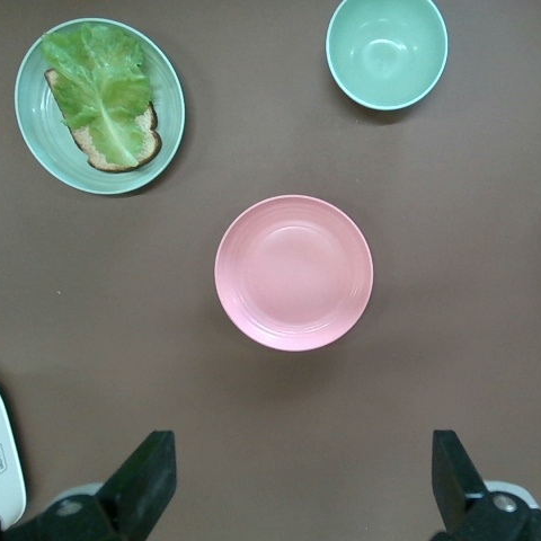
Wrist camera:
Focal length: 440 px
Are my fingertips within 78 centimetres of the pink plate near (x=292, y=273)? Answer: yes
